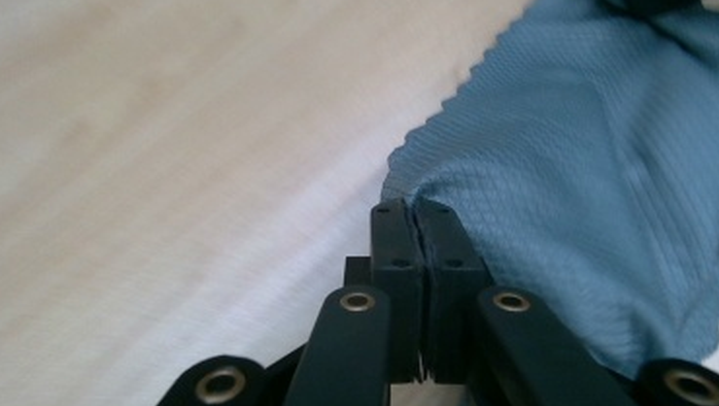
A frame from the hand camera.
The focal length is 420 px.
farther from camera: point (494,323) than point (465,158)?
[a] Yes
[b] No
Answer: [b]
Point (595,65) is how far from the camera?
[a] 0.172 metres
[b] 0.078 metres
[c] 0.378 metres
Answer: [a]
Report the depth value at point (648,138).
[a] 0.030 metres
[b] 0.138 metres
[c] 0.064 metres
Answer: [b]
